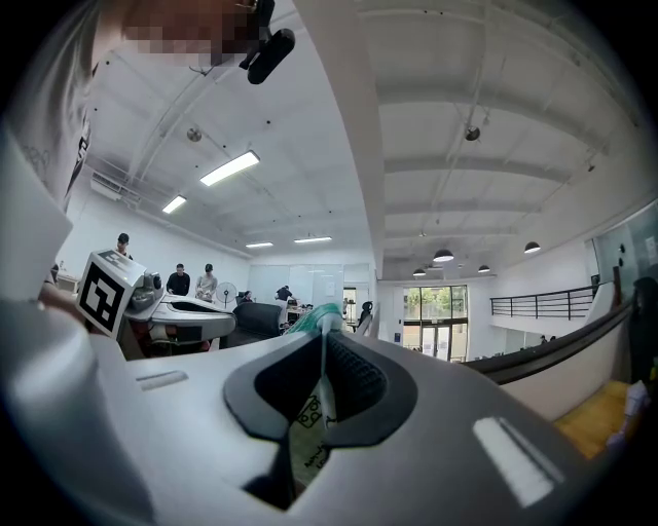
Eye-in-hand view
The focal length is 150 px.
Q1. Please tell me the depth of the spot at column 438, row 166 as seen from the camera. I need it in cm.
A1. 244.7

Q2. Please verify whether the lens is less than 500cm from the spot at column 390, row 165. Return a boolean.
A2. True

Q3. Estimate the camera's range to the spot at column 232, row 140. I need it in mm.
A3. 2161

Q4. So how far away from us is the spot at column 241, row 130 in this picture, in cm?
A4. 200.7

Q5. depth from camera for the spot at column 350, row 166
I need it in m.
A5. 2.917

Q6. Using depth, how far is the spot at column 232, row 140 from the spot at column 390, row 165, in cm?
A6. 302.6

